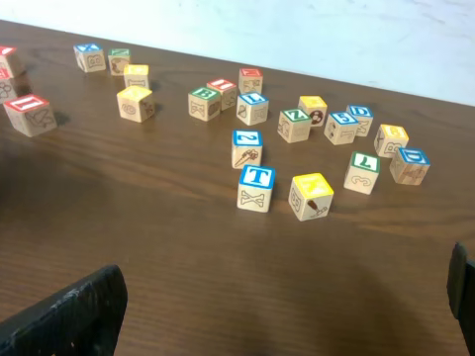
To slide the block at x=310, y=192 until it touches the cube at x=28, y=109, which way, right or left, must the block at x=310, y=192 be pushed as seen in the image?
=> left
If the picture were mirrored top-to-bottom, would the block at x=310, y=192 then sit nearer the top edge than the cube at x=28, y=109?
=> yes
From which side should air be blown at the cube at x=28, y=109 to move it away from the photo's middle, left or right?
=> right
